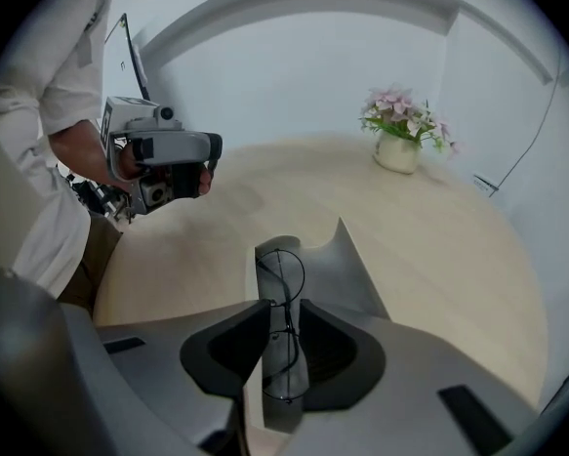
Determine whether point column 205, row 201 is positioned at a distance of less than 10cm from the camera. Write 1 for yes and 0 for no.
0

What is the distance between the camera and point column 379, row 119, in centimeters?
approx. 25.8cm

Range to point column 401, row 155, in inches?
approx. 10.2in

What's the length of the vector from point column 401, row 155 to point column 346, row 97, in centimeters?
approx. 57.8cm

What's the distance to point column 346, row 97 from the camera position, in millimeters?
approx. 559mm

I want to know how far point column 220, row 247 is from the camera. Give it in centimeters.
approx. 18.7cm

